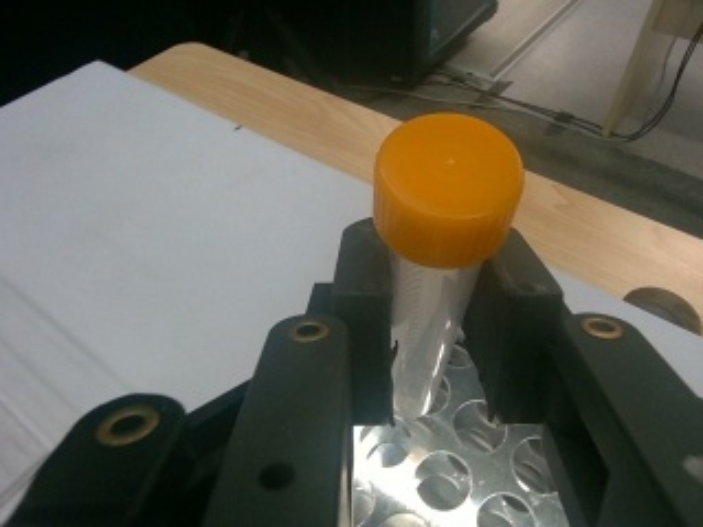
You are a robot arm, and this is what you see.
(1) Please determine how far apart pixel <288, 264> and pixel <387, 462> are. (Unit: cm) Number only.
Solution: 17.6
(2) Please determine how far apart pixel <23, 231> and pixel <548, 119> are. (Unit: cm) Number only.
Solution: 151.8
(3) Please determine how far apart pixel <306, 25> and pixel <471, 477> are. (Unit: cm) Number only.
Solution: 149.4
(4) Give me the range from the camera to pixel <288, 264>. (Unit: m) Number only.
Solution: 0.317
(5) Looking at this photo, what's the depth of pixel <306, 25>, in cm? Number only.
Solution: 142.2
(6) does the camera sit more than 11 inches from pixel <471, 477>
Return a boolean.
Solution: False
